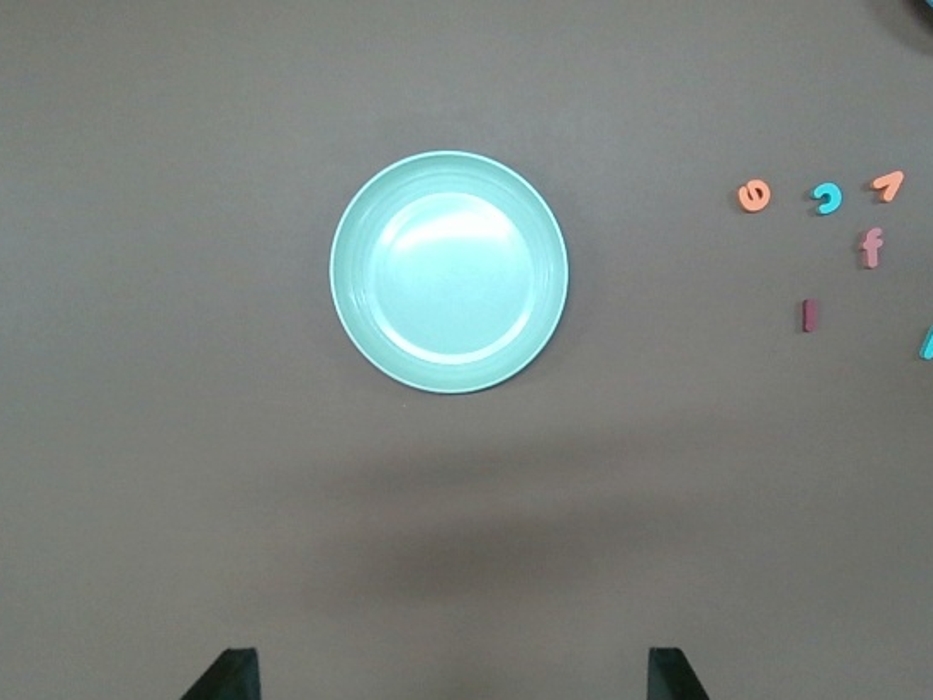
* **the green plate near column 448, row 258 span across (cm):** 19.6
